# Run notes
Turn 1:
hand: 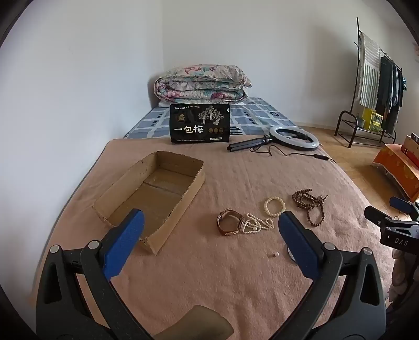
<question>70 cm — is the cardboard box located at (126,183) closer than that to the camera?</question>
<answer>Yes</answer>
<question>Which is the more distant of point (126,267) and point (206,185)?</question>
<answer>point (206,185)</answer>
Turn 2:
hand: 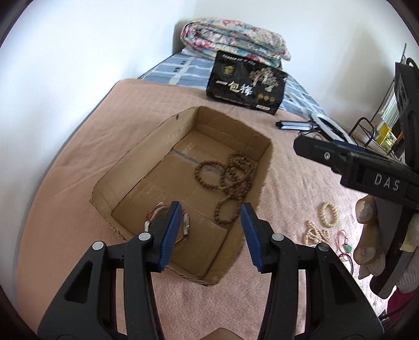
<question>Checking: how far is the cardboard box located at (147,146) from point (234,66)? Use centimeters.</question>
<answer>34.8</answer>
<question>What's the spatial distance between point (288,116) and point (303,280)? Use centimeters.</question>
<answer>50.0</answer>
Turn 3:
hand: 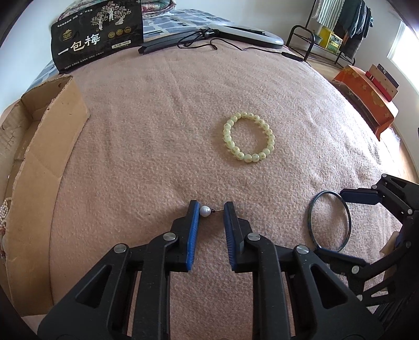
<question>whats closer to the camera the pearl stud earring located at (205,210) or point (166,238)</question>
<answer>point (166,238)</answer>
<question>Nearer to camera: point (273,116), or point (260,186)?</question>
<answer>point (260,186)</answer>
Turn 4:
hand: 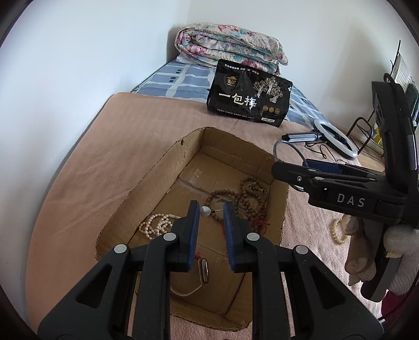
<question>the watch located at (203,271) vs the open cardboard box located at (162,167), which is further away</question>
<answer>open cardboard box</answer>
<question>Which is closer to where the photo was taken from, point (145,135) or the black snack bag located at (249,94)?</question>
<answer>point (145,135)</answer>
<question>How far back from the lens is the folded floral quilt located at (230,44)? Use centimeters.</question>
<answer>79.1</answer>
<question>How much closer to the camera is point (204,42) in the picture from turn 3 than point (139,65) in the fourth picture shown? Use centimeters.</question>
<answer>21.0</answer>
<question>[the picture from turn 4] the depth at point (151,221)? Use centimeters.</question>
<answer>20.3</answer>
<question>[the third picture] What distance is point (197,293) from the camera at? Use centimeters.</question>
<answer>8.9</answer>
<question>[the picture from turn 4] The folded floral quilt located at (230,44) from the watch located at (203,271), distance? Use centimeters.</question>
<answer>108.6</answer>
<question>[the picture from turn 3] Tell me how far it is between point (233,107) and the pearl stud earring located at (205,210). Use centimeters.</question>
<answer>12.8</answer>
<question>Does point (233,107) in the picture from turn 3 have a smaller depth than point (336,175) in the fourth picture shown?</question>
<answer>No</answer>
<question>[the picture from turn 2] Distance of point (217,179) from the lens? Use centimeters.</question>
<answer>26.9</answer>
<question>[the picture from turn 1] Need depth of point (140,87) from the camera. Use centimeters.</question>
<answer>92.2</answer>
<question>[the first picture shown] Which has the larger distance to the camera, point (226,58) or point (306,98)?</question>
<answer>point (306,98)</answer>
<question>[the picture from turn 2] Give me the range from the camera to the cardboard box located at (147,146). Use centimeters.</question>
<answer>22.5</answer>
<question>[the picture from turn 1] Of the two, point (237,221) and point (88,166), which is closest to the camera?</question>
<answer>point (237,221)</answer>
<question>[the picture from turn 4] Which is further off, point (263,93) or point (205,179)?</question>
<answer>point (263,93)</answer>
